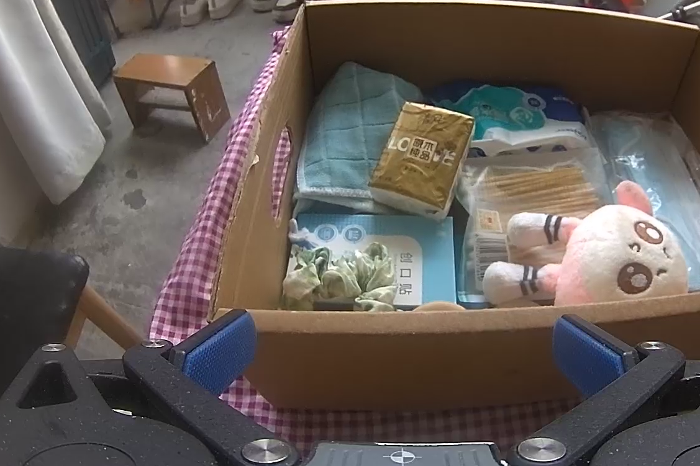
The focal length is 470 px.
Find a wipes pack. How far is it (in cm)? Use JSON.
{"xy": [509, 115], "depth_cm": 35.6}
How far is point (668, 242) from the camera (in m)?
0.235
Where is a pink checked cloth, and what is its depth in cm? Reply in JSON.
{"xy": [204, 246], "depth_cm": 30.5}
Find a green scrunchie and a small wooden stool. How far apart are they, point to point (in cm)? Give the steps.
Green scrunchie: at (335, 277), depth ~ 24.4 cm
Small wooden stool: at (165, 71), depth ~ 99.3 cm
Offset across the image ~ 65.7 cm
Depth offset = 99.3 - 24.4 = 74.9 cm
Total distance = sqrt(offset across the image**2 + depth offset**2) = sqrt(65.7**2 + 74.9**2) = 99.6 cm
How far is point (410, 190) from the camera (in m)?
0.292
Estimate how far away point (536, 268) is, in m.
0.272
